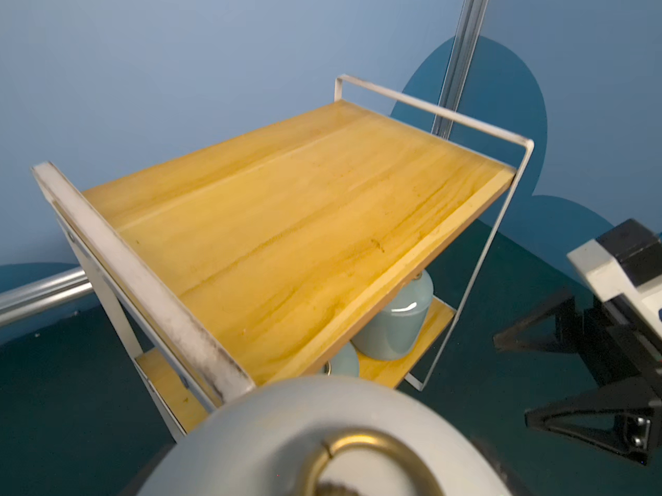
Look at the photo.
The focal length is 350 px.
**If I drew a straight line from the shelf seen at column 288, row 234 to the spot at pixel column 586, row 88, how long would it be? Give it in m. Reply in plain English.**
Best guess: 0.706m.

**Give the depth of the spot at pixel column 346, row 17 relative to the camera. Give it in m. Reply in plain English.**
It's about 0.596m away.

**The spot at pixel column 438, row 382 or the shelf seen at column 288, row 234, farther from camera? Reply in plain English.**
The spot at pixel column 438, row 382 is the farther one.

